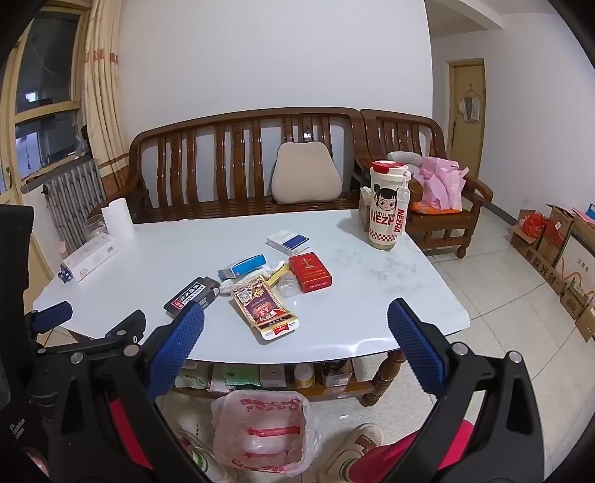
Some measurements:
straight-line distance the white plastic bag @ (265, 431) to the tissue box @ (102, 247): 74 centimeters.
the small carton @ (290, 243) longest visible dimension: 9 centimeters.
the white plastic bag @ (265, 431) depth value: 52 centimeters.
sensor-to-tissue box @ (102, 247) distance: 48 centimeters.
